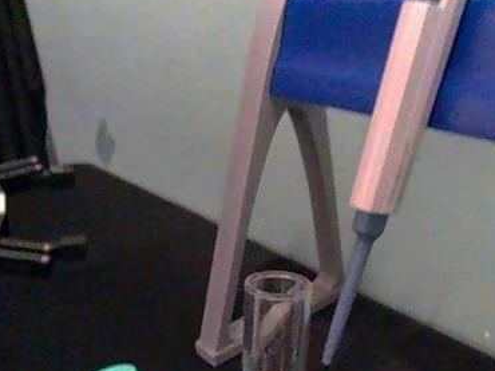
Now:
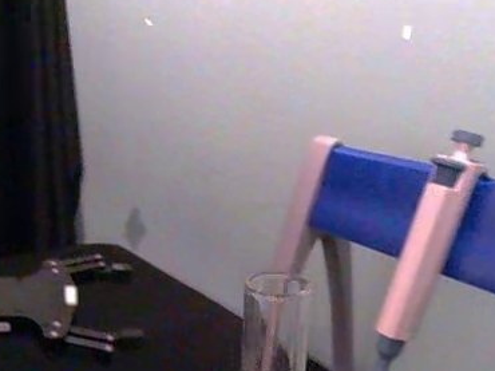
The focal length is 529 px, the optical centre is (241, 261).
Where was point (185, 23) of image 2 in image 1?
out of view
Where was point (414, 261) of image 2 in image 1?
[391, 110]
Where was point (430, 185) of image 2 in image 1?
[407, 5]
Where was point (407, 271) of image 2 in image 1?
[384, 124]
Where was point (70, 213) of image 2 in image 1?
[38, 135]
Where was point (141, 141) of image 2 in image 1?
[97, 41]
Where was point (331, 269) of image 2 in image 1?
[306, 152]
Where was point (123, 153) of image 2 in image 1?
[82, 58]
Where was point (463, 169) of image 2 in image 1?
out of view
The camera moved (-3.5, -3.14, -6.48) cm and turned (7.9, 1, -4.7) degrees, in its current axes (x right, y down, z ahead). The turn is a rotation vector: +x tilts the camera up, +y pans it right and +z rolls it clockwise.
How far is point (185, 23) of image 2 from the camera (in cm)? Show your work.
Match in image 1: out of view, so can't triangulate
Depth by eye ≈ 70.0 cm
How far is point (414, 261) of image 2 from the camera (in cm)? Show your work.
Match in image 1: (391, 110)
Lens distortion: small
Without the rotation = (391, 110) rotated by (-7.9, -1, 4.7) degrees = (386, 199)
Shift in y = 199 - 261 = -62 px
Pixels from centre = 199 - 261 = -62 px
Depth = (focal length * move down - pixels from centre * move ahead) / shift = (529 * (-3.14) - (-62) * (-6.48)) / (-62) = (-1661.06 - 401.76) / (-62) = -2062.82 / (-62) = 33.3 cm
